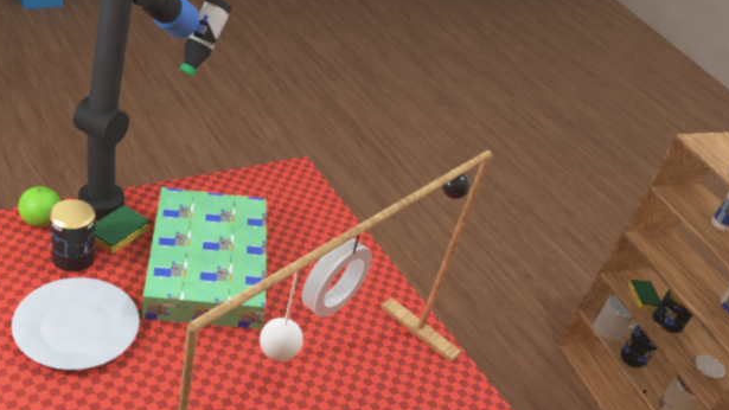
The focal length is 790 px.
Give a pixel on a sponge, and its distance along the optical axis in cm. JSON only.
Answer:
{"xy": [120, 229], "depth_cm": 140.1}

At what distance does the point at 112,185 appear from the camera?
1.426 m

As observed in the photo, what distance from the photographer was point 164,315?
1280 mm

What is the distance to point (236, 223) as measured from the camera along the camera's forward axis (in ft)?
4.710

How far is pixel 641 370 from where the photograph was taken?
2.315 meters

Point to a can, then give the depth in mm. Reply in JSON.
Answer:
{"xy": [72, 235], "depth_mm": 1269}

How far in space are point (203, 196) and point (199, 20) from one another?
0.341 m

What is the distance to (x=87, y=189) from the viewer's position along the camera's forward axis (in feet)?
4.757

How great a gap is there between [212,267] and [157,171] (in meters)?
1.578

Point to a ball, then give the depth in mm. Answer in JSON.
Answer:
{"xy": [281, 339], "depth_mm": 944}

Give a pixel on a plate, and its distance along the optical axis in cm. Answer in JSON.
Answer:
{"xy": [75, 324], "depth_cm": 123.6}

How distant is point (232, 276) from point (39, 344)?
12.92 inches

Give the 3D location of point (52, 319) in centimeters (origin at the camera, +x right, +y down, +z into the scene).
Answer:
(-50.4, 18.5, 123.3)

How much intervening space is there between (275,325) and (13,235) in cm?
66.7

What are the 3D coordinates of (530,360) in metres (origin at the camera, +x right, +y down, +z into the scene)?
(0.516, 0.487, 2.486)

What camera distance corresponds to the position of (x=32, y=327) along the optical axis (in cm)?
120.6

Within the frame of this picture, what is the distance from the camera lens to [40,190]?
1370 mm

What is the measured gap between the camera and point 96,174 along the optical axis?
1393 mm
